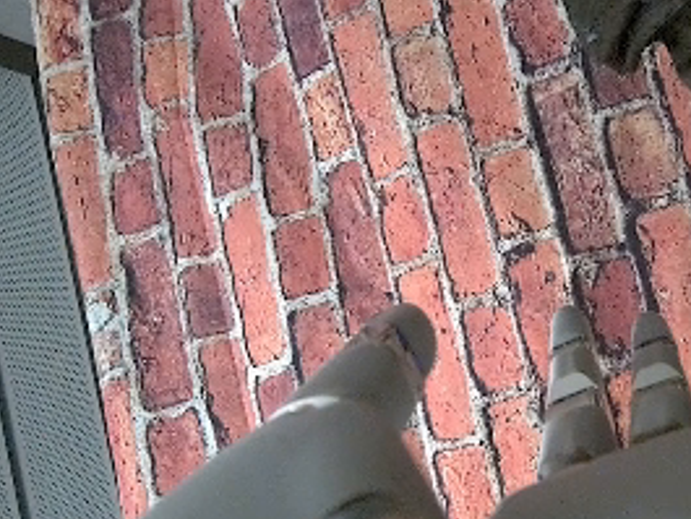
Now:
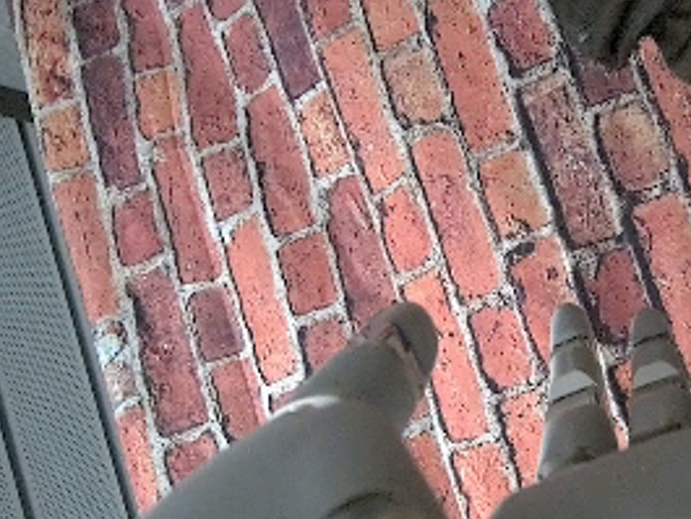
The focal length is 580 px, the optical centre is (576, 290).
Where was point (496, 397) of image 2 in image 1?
[484, 400]
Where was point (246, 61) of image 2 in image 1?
[257, 36]
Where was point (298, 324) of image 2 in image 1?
[289, 308]
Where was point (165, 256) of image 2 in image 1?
[161, 228]
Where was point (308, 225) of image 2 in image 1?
[307, 207]
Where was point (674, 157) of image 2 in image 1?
[683, 168]
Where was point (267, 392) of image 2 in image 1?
[254, 374]
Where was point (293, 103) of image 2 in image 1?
[300, 82]
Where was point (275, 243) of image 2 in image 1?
[271, 223]
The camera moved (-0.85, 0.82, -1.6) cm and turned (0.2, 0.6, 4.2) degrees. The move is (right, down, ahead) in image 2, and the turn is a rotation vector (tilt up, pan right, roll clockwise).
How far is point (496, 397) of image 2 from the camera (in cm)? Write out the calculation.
Same point in image 1: (484, 400)
Lens distortion: small, but non-square pixels can throw off triangulation
Depth ≈ 62.5 cm
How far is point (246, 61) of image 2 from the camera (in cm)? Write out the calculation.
Same point in image 1: (257, 36)
Lens distortion: small, but non-square pixels can throw off triangulation
Depth ≈ 73.1 cm
